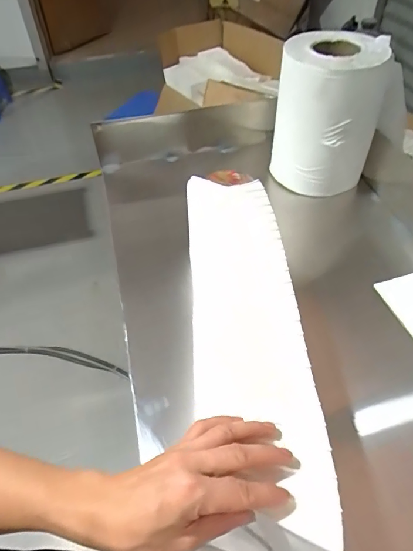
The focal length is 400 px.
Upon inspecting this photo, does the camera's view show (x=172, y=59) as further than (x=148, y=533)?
Yes

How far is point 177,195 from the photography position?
96.4 cm

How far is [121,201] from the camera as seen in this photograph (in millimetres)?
945

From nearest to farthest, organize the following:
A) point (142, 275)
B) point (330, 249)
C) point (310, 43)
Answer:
1. point (310, 43)
2. point (330, 249)
3. point (142, 275)

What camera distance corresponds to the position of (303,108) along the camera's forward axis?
2.218 ft

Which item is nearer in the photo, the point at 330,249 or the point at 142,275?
the point at 330,249

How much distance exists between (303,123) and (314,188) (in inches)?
4.64

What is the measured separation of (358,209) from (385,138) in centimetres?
13.8

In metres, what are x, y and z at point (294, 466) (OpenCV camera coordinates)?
(0.072, 0.156, 0.329)

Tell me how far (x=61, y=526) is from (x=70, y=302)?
1.90 m

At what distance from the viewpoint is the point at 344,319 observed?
2.733ft

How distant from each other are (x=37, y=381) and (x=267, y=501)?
1.46 metres

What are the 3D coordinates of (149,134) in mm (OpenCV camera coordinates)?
(-112, -278, 792)

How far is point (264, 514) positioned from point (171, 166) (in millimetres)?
717

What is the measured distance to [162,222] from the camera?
1035 millimetres

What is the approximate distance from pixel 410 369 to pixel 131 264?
0.75 m

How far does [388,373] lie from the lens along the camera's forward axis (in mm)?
787

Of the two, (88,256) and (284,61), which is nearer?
(284,61)

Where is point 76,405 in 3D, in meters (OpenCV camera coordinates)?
(-0.496, 0.496, 1.534)

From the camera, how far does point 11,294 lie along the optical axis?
210.9cm

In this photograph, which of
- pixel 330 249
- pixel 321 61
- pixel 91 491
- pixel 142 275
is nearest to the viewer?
pixel 91 491

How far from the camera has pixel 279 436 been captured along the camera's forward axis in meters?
0.35

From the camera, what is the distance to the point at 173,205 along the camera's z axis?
0.99 m
